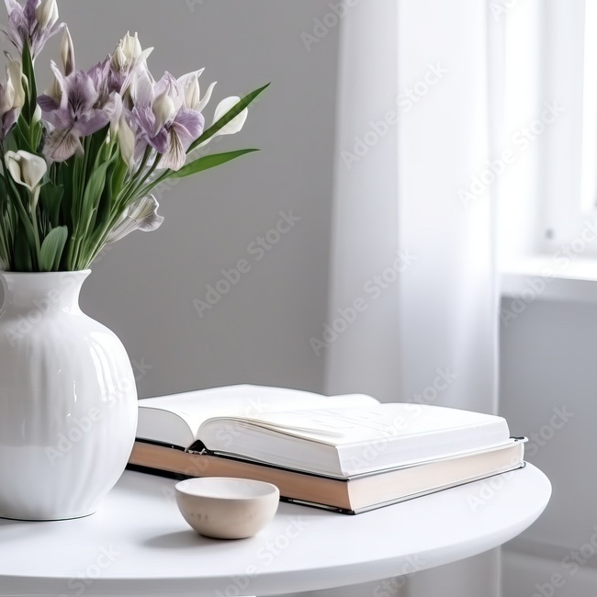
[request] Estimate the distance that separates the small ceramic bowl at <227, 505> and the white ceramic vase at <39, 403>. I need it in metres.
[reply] Roughly 0.181 metres in a straight line.
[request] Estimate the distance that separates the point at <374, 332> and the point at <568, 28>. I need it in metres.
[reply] Roughly 0.447 metres in a straight line.
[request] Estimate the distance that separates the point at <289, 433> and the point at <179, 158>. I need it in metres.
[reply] Roughly 0.273 metres in a straight line.
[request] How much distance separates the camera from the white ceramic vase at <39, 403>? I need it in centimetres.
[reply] Estimated at 134.7 centimetres.
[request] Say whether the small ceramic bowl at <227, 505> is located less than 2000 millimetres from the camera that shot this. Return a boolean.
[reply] true
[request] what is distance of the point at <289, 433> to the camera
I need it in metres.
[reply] The camera is 1.430 metres from the point at <289, 433>.
